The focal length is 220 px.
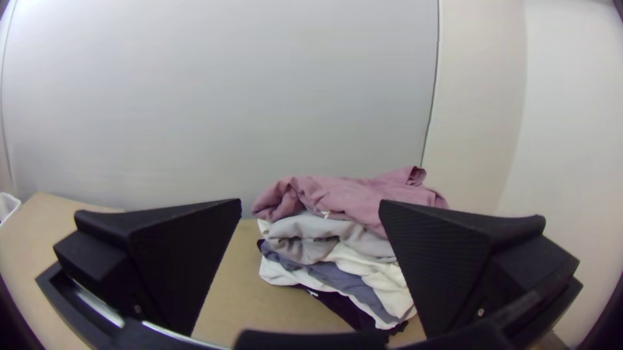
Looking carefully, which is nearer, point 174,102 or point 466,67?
point 174,102

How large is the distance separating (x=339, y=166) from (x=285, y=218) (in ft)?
1.196

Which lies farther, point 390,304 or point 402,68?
point 402,68

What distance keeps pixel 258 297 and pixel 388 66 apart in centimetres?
64.8

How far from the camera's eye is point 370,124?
63.1cm

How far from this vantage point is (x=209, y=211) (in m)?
0.076

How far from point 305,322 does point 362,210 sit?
216 millimetres

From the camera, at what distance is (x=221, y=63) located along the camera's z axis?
0.464 metres

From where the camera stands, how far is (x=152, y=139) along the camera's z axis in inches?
18.17

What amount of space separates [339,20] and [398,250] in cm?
57.1

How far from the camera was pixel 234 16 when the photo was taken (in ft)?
1.428

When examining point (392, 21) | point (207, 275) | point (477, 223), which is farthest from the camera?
point (392, 21)

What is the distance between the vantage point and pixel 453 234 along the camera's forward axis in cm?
5.2

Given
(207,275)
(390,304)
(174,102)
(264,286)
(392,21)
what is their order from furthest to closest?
(392,21)
(174,102)
(264,286)
(390,304)
(207,275)

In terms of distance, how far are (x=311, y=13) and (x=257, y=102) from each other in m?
0.265

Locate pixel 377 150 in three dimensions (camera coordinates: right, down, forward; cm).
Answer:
(19.9, 0.6, 66.3)

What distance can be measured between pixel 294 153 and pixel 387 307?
1.452ft

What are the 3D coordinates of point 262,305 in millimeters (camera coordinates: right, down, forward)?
(-82, 260, 296)

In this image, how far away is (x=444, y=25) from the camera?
23.49 inches

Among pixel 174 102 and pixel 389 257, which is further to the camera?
pixel 174 102

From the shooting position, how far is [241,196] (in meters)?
0.575

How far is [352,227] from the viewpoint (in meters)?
0.256

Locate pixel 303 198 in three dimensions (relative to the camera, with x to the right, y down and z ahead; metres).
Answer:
(-0.012, 0.068, 0.299)
